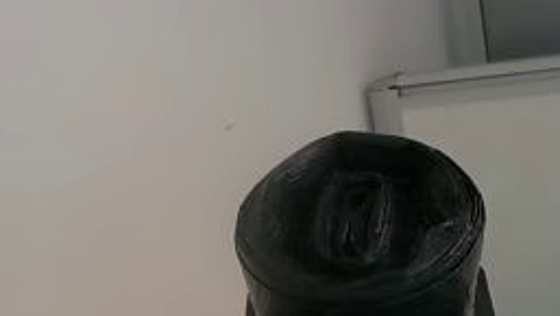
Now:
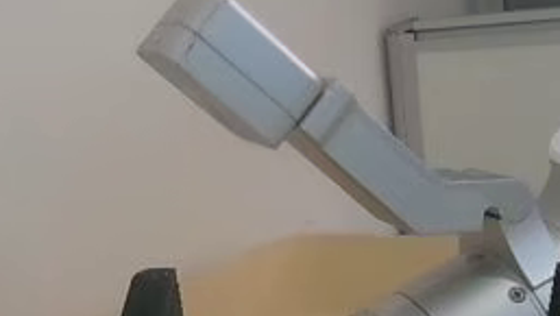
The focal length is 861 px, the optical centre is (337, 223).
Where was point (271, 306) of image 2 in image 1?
out of view
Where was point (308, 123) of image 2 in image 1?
moved
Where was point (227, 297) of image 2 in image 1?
out of view
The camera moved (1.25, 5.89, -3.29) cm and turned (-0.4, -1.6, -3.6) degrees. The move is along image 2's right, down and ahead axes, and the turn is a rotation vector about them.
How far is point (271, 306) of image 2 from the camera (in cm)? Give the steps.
Same point in image 1: out of view, so can't triangulate
Depth by eye ≈ 67.6 cm
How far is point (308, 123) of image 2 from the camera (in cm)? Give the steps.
Same point in image 1: it moved, so can't triangulate
Depth by eye ≈ 24.5 cm
